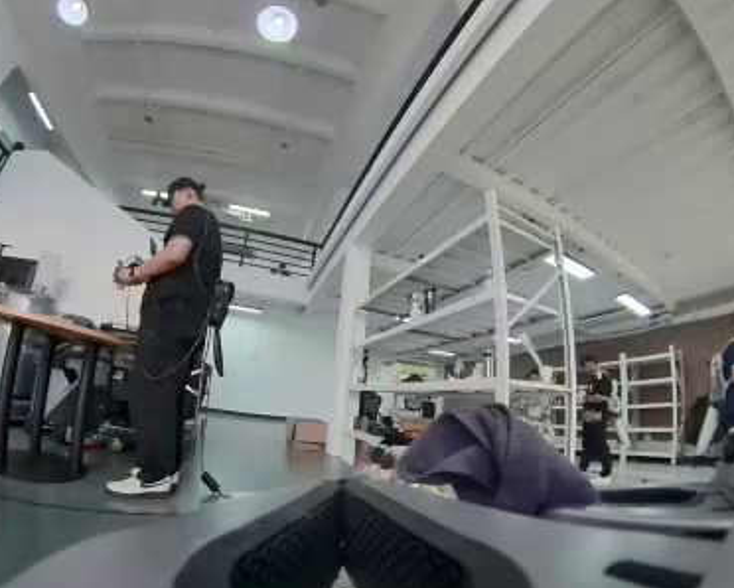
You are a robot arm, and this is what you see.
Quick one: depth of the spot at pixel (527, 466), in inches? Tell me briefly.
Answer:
The spot at pixel (527, 466) sits 5.5 in from the camera.
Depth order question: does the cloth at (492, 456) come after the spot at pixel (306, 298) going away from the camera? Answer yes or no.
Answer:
No
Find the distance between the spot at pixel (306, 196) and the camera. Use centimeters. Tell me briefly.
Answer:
In this image, the depth of the spot at pixel (306, 196) is roughly 778.8 cm.
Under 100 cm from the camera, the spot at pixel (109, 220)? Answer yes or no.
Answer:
No
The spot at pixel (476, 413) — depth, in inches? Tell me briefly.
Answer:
The depth of the spot at pixel (476, 413) is 6.6 in.
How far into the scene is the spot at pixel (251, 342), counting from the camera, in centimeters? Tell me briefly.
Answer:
The estimated depth of the spot at pixel (251, 342) from the camera is 536.9 cm.
